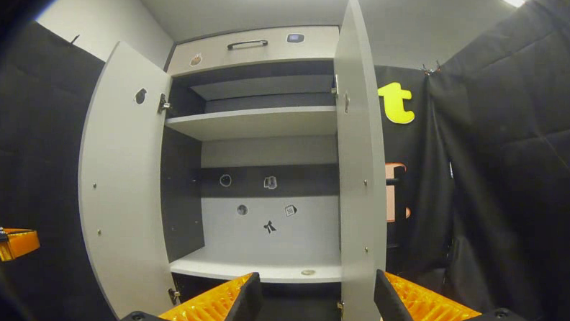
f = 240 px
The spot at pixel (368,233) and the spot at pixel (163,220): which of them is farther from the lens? Probably the spot at pixel (163,220).
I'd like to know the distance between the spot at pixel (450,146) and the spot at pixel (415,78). Somewhere around 501 mm.
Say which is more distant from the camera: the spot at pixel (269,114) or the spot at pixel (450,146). The spot at pixel (450,146) is more distant.
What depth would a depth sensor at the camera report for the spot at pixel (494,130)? I'd estimate 608 mm.
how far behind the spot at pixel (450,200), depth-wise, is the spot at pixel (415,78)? 219 mm.
